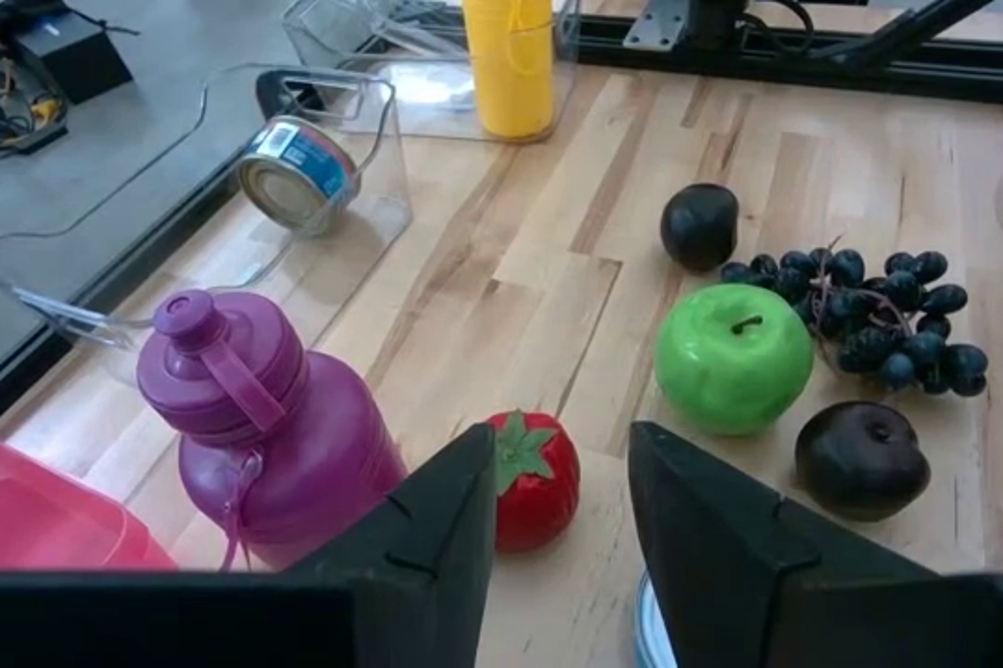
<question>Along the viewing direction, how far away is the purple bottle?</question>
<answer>19.8 centimeters</answer>
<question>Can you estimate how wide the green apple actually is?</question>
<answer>7.7 centimeters</answer>
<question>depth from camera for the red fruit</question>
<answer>28.1 centimeters</answer>
